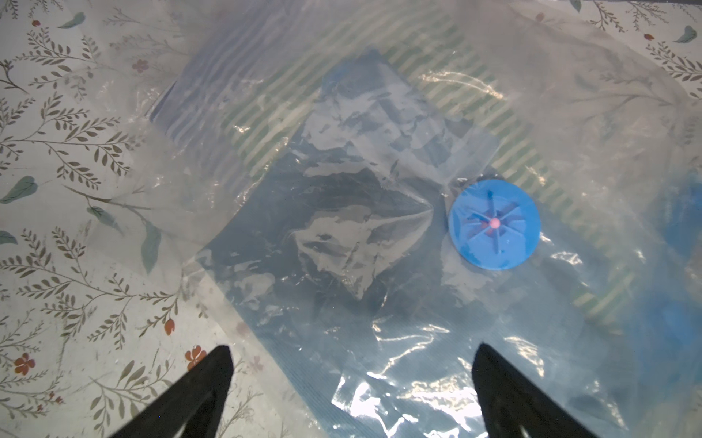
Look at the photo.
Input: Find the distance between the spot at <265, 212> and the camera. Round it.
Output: 8 in
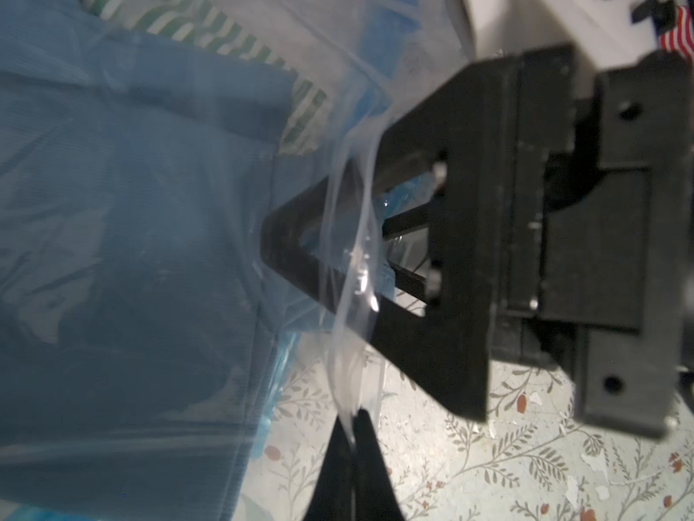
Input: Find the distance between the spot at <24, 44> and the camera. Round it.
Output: 5 in
